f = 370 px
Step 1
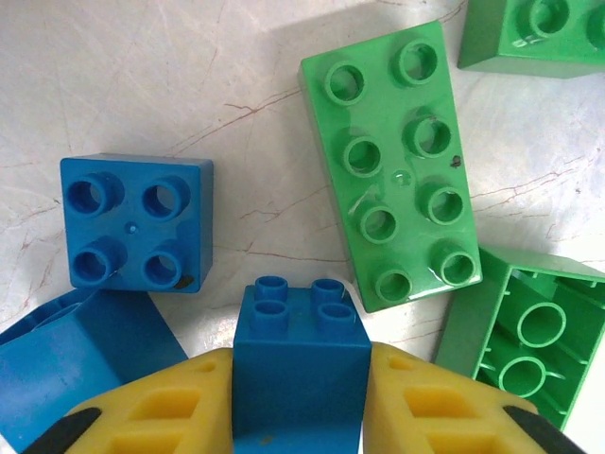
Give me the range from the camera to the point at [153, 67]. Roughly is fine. 0.10 m.
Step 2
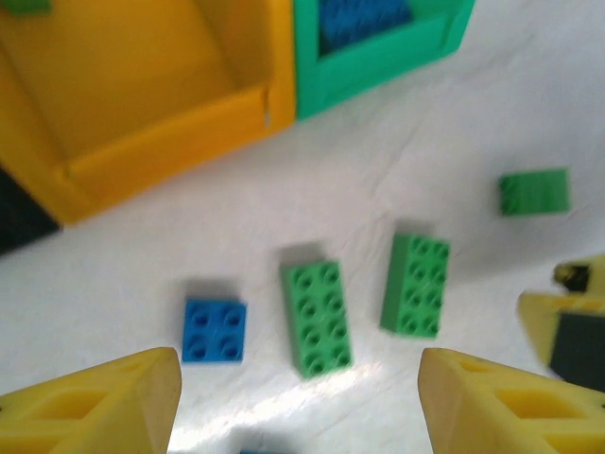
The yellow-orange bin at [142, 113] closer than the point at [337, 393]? Yep.
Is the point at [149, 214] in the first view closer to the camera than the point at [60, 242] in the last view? Yep.
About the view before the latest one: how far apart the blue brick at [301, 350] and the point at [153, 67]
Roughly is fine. 0.08 m.
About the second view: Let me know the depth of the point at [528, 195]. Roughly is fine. 0.26 m.
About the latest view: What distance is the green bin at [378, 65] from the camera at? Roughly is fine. 0.20 m.
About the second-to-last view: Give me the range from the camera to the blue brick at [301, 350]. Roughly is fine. 0.08 m.
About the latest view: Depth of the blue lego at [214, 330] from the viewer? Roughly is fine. 0.19 m.
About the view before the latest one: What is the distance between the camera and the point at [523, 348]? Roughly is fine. 0.10 m.
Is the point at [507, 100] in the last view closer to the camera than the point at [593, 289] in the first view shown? Nope.
